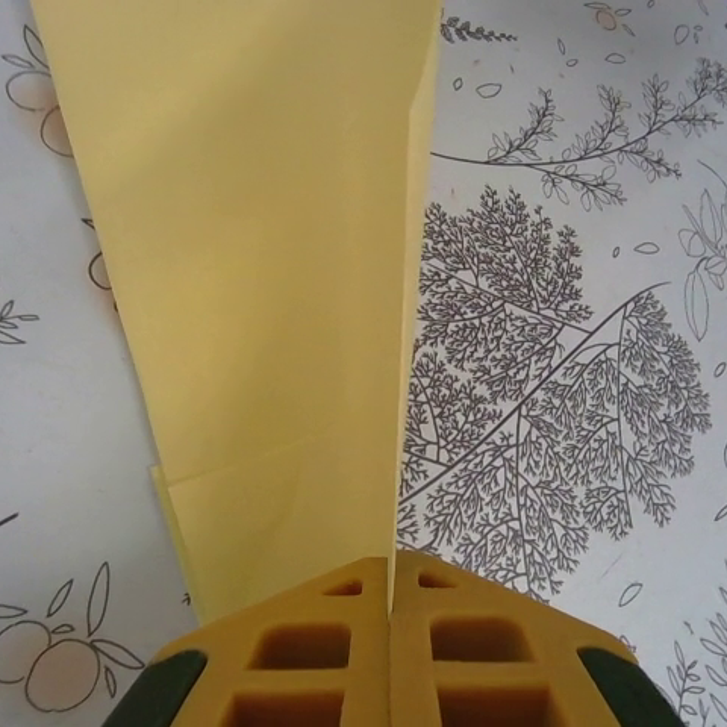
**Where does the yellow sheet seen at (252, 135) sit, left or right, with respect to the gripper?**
Left

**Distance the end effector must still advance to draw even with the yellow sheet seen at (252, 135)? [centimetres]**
6.0 centimetres

